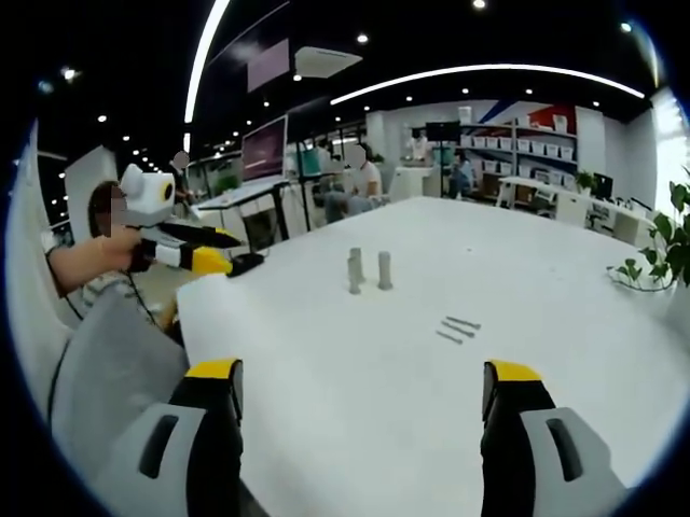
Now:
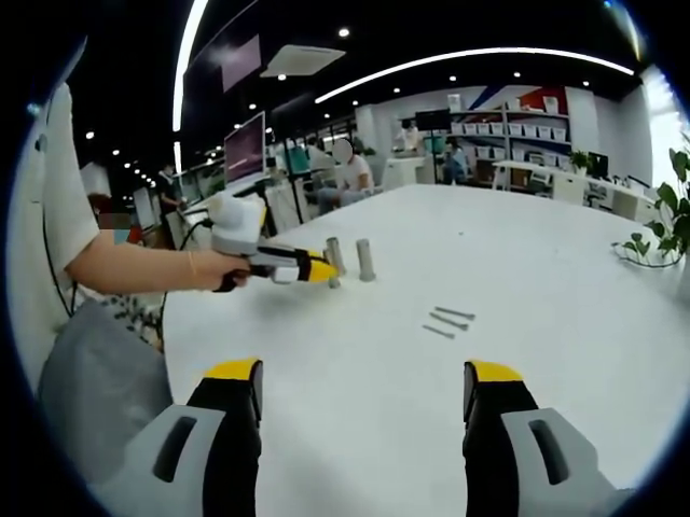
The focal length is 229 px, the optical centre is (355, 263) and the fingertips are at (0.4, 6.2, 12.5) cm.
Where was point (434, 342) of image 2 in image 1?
[445, 348]
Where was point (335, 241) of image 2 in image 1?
[358, 252]
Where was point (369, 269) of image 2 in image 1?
[387, 279]
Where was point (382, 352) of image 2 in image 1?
[401, 353]
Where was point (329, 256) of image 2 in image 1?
[350, 265]
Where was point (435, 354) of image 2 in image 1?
[446, 357]
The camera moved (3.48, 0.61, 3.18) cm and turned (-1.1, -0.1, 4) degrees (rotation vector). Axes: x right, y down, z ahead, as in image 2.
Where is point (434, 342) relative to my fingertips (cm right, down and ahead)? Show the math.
In image 1: (445, 348)
Lens distortion: too large to triangulate
Estimated depth ≈ 22.6 cm
Right of the camera ≈ 8.5 cm
Down from the camera ≈ 8.5 cm
From the fingertips = (right, down, depth) − fingertips = (8.5, 8.5, 22.6) − (0.4, 6.2, 12.5) = (8.1, 2.3, 10.1) cm
Would the fingertips close on that exact spot? no
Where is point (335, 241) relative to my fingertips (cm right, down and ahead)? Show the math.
In image 1: (358, 252)
Lens distortion: small
Corrected for the turn = (358, 252) rotated by (1.1, 0.1, -4) degrees = (357, 247)
Disparity in x = 357 − 335 = 22 px
Pixels from centre = 357 − 355 = 2 px
Depth = (focal length × move right − pixels from centre × move ahead) / disparity = (229 × 3.48 − 2 × 3.18) / 22 = (796.92 − 6.36) / 22 = 790.56 / 22 = 35.9 cm
Right of the camera = (x − centre x) × depth / focal length = (335 − 355) × 35.9 / 229 = -3.1 cm
Down from the camera = (y − centre y) × depth / focal length = (241 − 263) × 35.9 / 229 = -3.4 cm
From the fingertips = (right, down, depth) − fingertips = (-3.1, -3.4, 35.9) − (0.4, 6.2, 12.5) = (-3.5, -9.6, 23.4) cm
Would the fingertips close on that exact spot? no
